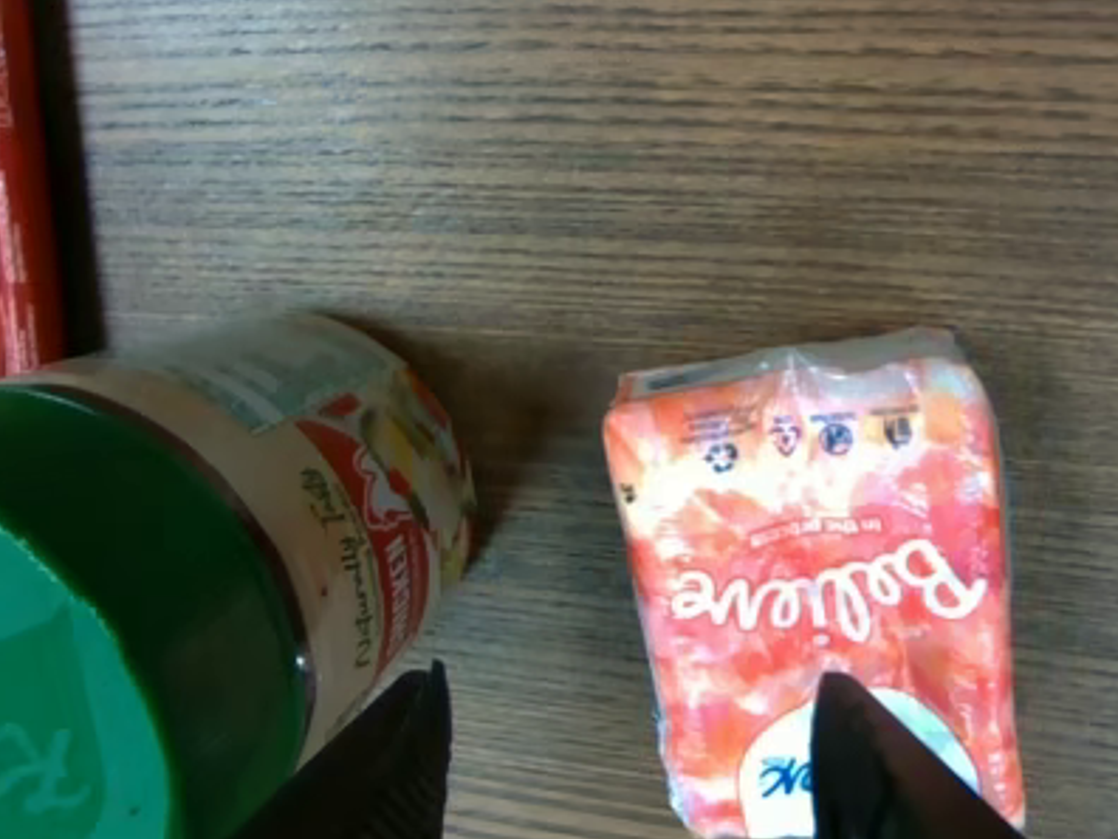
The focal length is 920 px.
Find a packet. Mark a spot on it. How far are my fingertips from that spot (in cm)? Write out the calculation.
Where the fingertips would meet: pixel (626, 716), depth ≈ 9.5 cm
Packet: pixel (803, 456), depth ≈ 12.6 cm
Ahead = object depth − fingertip depth = 12.6 − 9.5 = 3.1 cm
Right of the fingertips ≈ 2.4 cm
Down from the fingertips ≈ -2.4 cm
Distance = √(ahead² + right² + down²) = √(3.1² + 2.4² + (-2.4)²) = 4.6 cm
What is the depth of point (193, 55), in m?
0.159
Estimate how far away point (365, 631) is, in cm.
12.1
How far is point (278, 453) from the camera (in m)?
0.115
